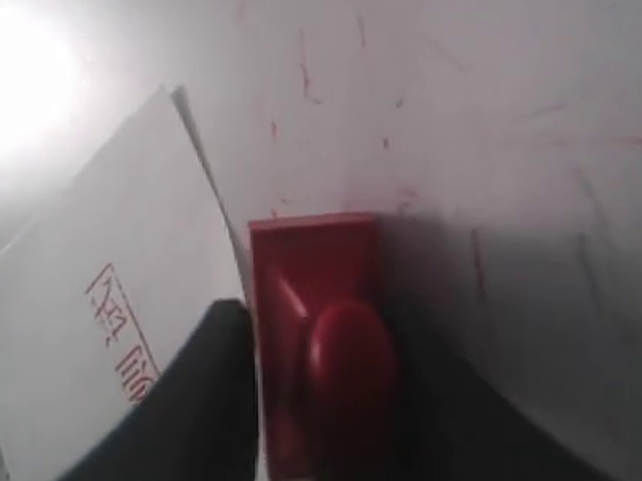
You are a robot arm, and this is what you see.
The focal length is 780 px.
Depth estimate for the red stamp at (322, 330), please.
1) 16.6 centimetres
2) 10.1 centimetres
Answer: 2
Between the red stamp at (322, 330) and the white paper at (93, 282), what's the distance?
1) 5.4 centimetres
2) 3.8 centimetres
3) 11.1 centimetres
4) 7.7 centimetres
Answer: 3
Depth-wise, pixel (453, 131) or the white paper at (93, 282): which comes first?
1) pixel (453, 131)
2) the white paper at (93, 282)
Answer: 1
